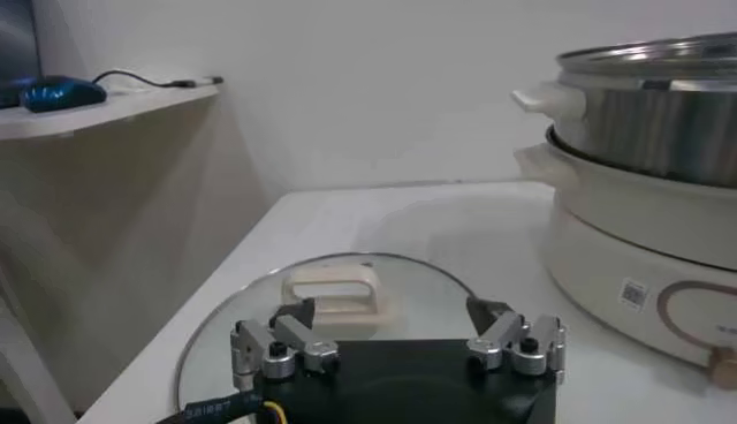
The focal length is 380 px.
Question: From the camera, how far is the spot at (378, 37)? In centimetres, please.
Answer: Approximately 61 cm.

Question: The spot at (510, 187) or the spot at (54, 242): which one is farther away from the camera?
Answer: The spot at (54, 242).

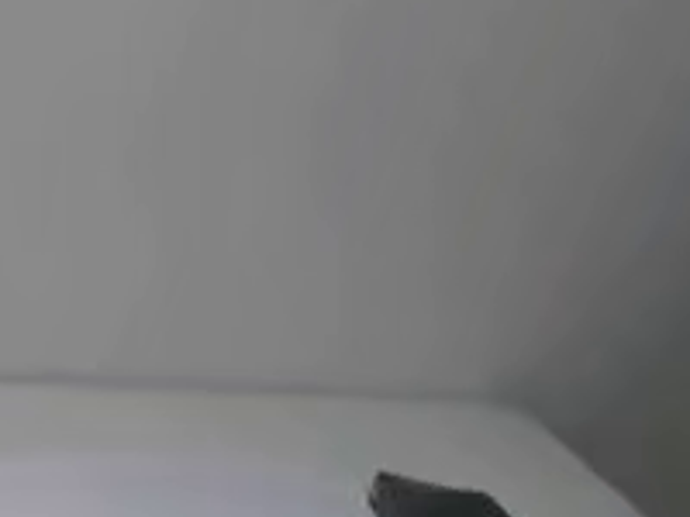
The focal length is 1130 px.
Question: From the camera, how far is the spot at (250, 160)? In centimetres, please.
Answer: Approximately 63 cm.

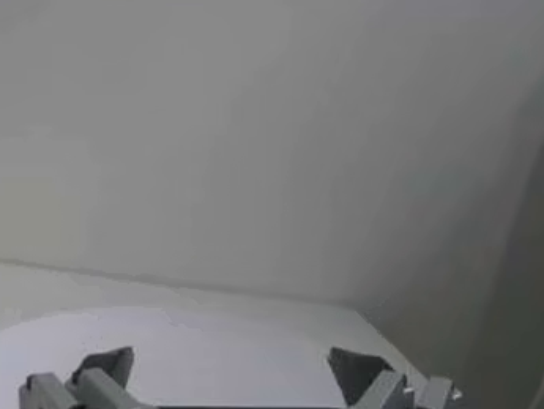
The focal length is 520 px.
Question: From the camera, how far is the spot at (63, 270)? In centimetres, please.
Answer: Approximately 61 cm.

